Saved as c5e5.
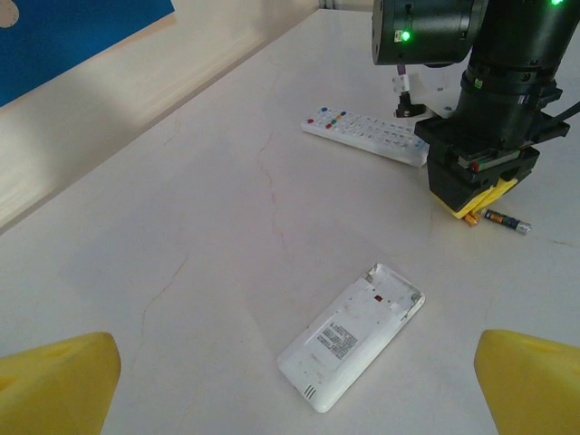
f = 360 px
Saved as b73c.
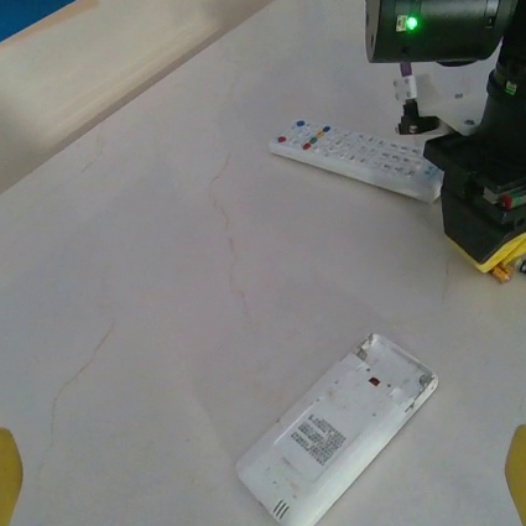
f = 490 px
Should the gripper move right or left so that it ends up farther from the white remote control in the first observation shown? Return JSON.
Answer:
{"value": "left"}
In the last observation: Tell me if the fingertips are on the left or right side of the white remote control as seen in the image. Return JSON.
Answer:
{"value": "left"}
